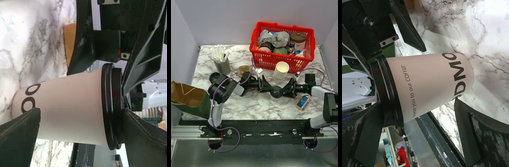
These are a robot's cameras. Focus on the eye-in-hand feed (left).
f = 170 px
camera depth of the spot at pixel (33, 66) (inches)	9.0
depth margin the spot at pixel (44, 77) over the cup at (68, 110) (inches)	4.1
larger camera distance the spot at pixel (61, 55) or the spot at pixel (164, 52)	spot at pixel (164, 52)
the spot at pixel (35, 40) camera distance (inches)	9.5
